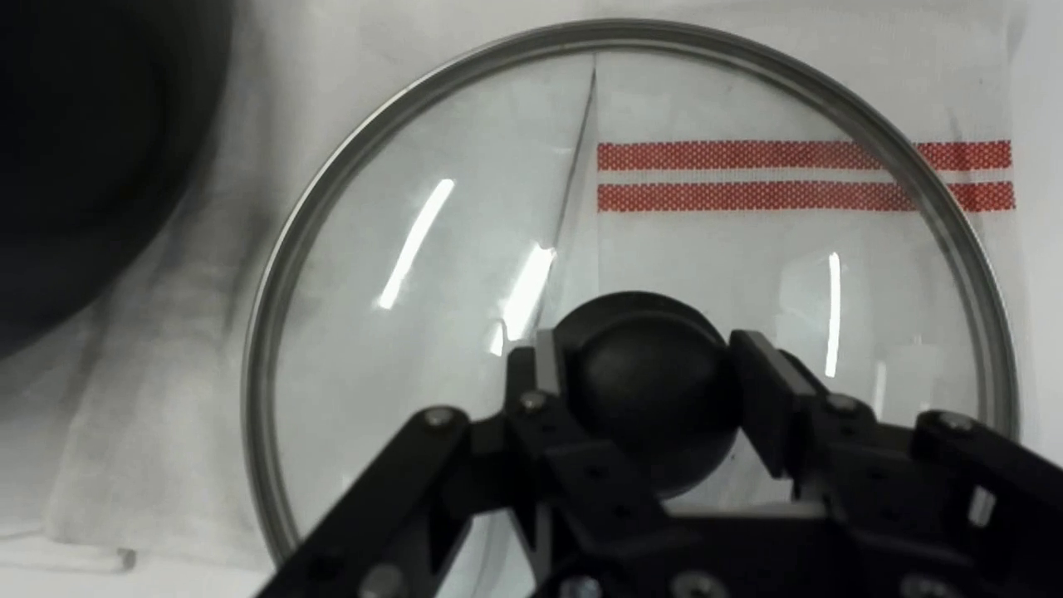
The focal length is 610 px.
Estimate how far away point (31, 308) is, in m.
0.17
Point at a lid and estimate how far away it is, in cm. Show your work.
Pixel: (621, 154)
Edges: (253, 320), (992, 193)
Apparent span = sqrt((992 - 253)**2 + (320 - 193)**2) = 750 px
True span ~ 25.5 cm
Distance = focal length * true span / apparent span = 610 * 25.5 / 750 = 20.7 cm
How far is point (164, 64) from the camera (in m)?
0.17
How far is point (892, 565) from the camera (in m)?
0.08
